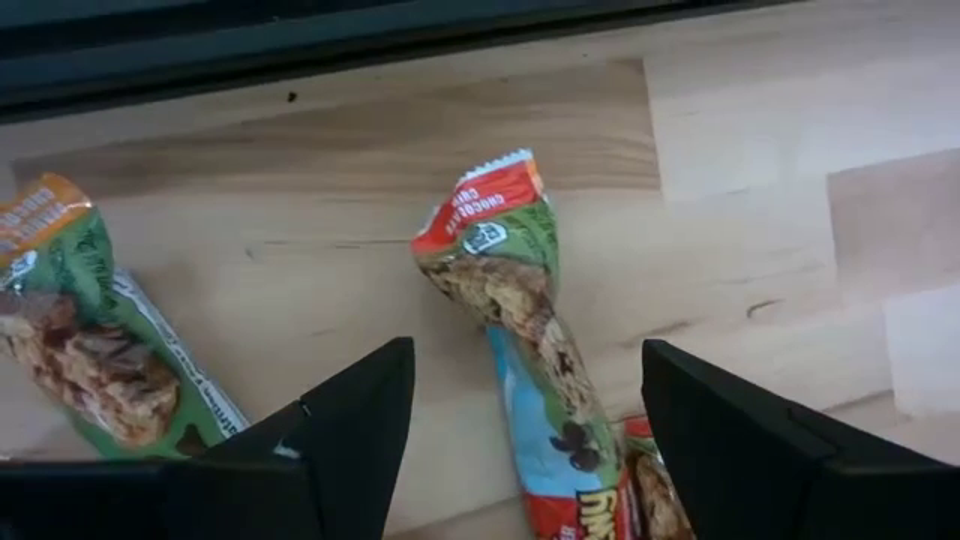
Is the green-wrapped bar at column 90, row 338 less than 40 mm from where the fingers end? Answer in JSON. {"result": false}
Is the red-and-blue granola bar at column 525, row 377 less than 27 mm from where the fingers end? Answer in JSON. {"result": true}
